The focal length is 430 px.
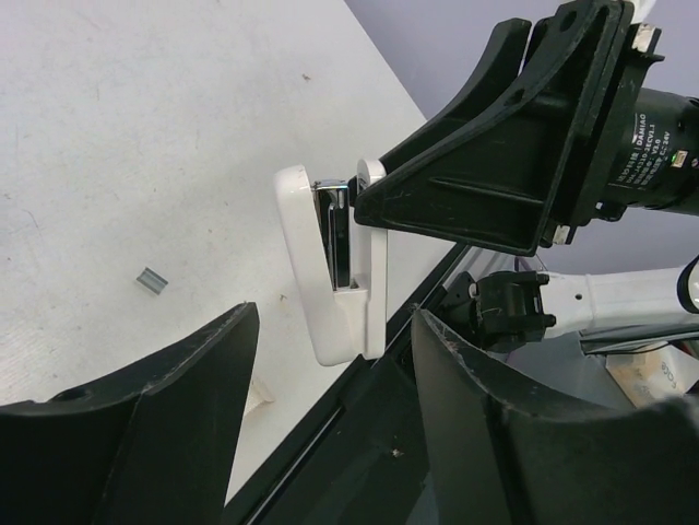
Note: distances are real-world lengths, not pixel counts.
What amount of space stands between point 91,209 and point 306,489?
1.071ft

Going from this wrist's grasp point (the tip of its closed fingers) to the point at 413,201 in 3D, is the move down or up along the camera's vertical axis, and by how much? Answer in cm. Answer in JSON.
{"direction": "up", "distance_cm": 4.6}

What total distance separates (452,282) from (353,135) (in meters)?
0.250

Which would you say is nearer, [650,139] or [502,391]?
[502,391]

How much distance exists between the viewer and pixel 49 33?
1.321 feet

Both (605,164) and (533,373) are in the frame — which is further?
(533,373)

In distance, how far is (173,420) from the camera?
0.080 metres

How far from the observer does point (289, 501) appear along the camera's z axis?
0.400 meters

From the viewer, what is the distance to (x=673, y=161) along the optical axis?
19.1 centimetres

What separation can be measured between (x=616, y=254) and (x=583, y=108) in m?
0.648

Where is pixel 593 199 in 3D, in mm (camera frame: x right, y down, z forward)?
(106, -29, 183)

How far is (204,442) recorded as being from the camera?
9.8 centimetres

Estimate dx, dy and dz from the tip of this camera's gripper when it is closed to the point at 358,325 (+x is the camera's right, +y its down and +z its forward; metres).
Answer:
(0.011, 0.012, 0.068)

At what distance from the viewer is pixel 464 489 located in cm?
7.8

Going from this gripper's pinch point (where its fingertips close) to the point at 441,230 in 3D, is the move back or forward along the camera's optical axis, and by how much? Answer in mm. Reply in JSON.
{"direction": "forward", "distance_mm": 43}

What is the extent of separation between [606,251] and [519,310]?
36.8 centimetres

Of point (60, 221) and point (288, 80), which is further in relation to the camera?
point (288, 80)

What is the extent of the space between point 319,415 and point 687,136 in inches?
14.92

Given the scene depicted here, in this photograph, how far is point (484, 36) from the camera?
0.628 meters

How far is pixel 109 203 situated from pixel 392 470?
395mm

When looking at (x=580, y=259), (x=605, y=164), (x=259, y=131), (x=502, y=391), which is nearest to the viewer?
(x=502, y=391)

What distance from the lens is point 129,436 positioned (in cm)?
6.4

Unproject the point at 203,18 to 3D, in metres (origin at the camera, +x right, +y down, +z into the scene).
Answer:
(-0.172, -0.299, 0.511)

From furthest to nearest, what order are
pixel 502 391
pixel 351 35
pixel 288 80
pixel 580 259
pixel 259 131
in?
pixel 580 259
pixel 351 35
pixel 288 80
pixel 259 131
pixel 502 391

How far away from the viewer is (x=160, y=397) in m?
0.075

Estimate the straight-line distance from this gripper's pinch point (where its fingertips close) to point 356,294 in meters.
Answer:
0.062

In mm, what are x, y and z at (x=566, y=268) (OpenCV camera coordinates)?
(395, 2, 770)
